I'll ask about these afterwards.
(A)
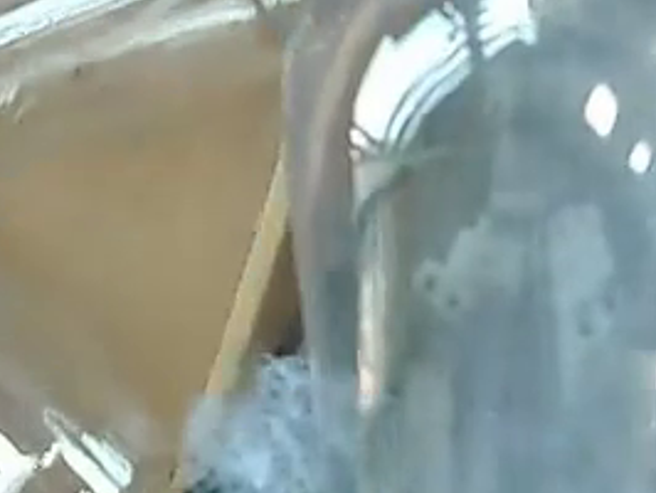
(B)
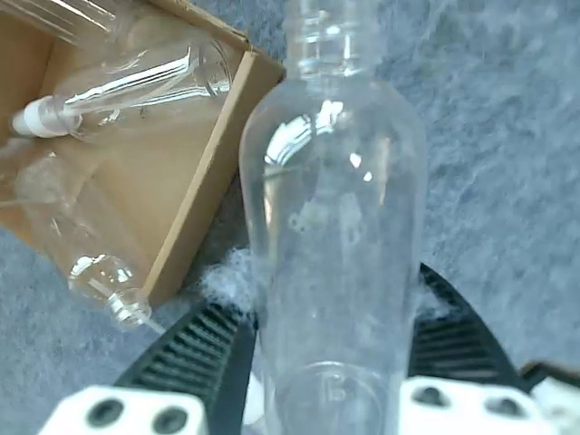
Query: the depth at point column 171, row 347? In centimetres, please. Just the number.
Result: 9.7
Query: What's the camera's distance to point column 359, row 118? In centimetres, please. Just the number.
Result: 11.1
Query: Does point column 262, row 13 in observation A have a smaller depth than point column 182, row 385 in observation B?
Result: Nope.
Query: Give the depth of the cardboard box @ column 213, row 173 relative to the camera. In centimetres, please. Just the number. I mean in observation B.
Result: 19.8
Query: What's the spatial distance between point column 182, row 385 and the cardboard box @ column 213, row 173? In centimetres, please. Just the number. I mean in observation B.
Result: 12.6
